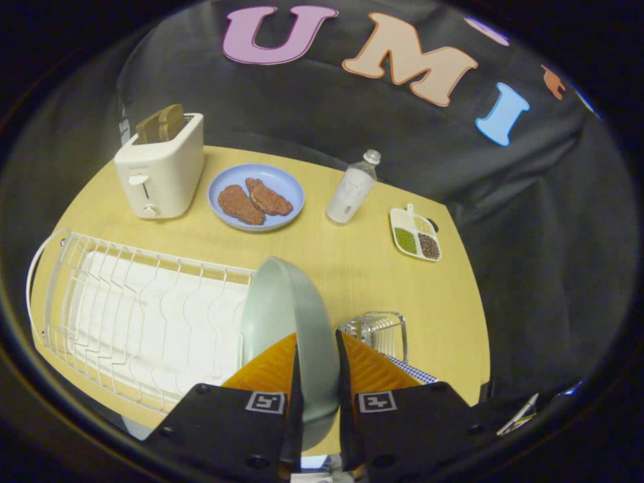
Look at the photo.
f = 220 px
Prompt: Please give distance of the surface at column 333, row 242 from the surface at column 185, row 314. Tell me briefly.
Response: It comes to 31.6 cm.

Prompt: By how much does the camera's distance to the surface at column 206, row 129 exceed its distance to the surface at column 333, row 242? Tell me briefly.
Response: 14.8 cm more distance.

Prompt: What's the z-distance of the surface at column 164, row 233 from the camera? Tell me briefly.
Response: That's 34.2 cm.

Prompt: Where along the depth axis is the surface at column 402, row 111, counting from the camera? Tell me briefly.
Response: Maybe 51.9 cm.

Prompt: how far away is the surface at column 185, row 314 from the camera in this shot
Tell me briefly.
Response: I'd estimate 26.5 cm.

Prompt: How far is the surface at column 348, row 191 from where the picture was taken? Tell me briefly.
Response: Looks like 40.5 cm.

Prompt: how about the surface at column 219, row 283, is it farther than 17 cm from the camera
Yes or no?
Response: Yes.

